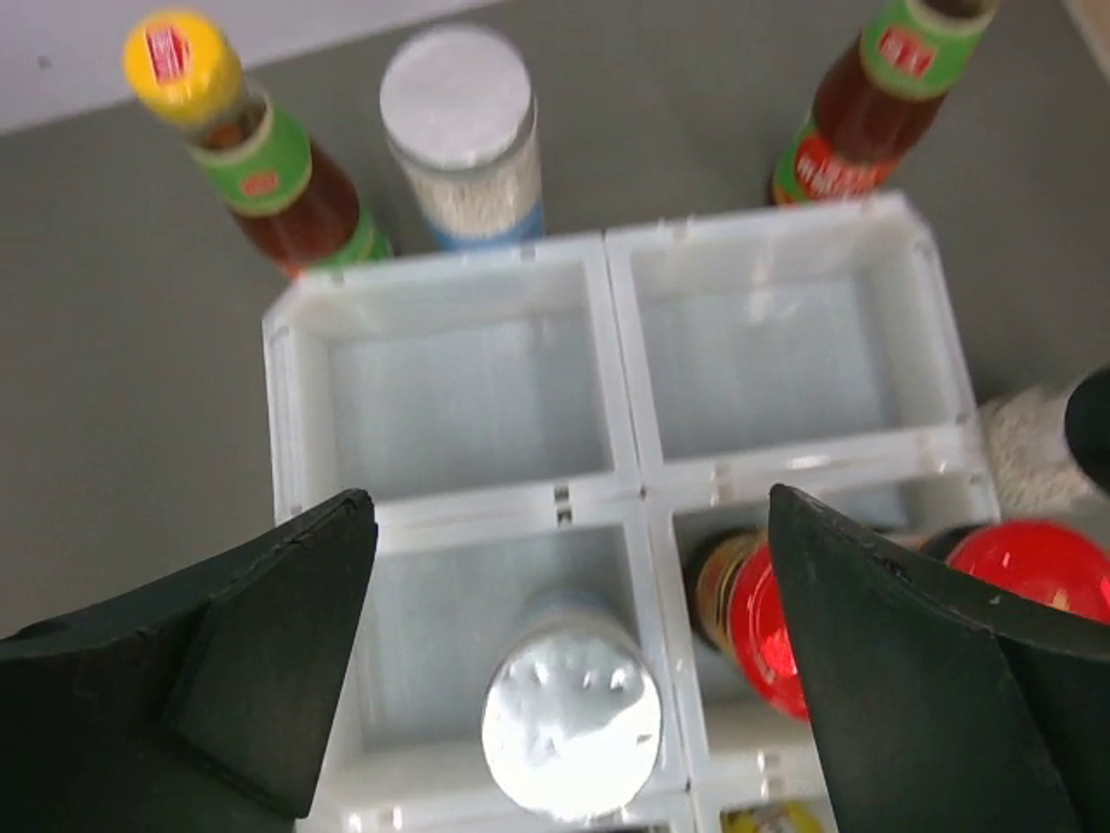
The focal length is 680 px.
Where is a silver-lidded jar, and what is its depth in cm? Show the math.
Position in the image: (571, 731)
Edges: (483, 717), (659, 717)
Size in the image = 659 - 483 = 176 px
Actual size ≈ 5.5 cm
Distance from the camera = focal length * actual size / size in the image = 680 * 5.5 / 176 = 21.2 cm
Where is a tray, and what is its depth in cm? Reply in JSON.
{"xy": [606, 372], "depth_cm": 30.3}
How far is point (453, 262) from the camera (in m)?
0.312
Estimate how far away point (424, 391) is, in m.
0.381
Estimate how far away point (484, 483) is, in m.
0.372
